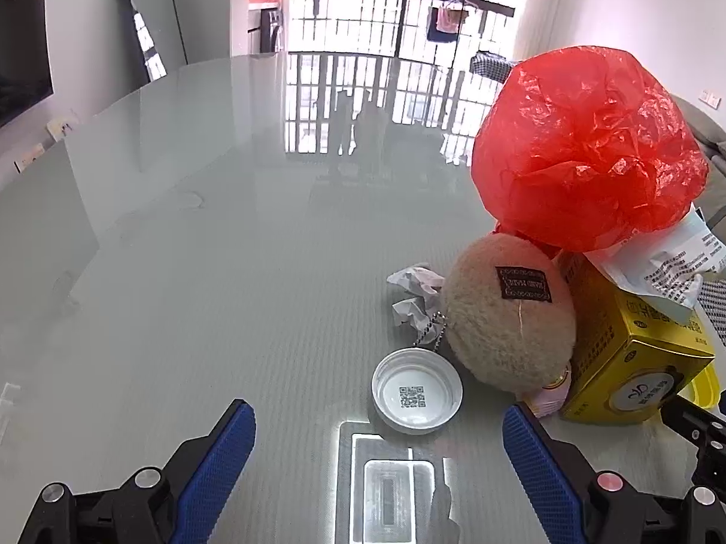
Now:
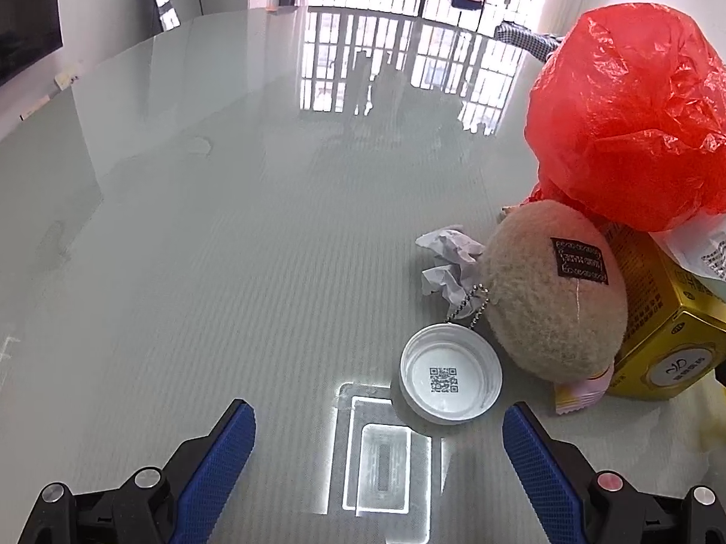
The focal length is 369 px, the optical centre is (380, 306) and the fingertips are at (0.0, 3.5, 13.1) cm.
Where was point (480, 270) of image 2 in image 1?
[441, 300]
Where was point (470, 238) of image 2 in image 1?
[434, 273]
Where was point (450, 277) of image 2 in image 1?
[416, 308]
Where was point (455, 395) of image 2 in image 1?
[423, 409]
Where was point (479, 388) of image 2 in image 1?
[444, 401]
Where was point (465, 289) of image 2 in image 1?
[429, 318]
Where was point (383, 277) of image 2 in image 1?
[364, 312]
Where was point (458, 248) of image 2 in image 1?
[422, 283]
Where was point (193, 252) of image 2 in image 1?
[194, 297]
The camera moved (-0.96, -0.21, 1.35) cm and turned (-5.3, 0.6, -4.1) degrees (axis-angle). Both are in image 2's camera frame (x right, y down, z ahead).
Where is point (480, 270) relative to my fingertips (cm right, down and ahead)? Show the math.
In image 1: (441, 300)
Lens distortion: too large to triangulate
Depth by eye ≈ 14.6 cm
Right of the camera ≈ 4.1 cm
Down from the camera ≈ -1.5 cm
From the fingertips = (right, down, depth) - fingertips = (4.1, -1.5, 14.6) - (0.0, 3.5, 13.1) = (4.1, -5.0, 1.5) cm
Would closing now pinch that exact spot? no
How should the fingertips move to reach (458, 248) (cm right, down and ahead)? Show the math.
In image 1: (422, 283)
Lens distortion: too large to triangulate
Depth by eye ≈ 16.1 cm
Right of the camera = (x - centre x) × depth / focal length = (458 - 380) × 16.1 / 369 = 3.4 cm
Down from the camera = (y - centre y) × depth / focal length = (248 - 306) × 16.1 / 369 = -2.5 cm
From the fingertips = (right, down, depth) - fingertips = (3.4, -2.5, 16.1) - (0.0, 3.5, 13.1) = (3.4, -6.0, 3.0) cm
Would closing now pinch that exact spot? no
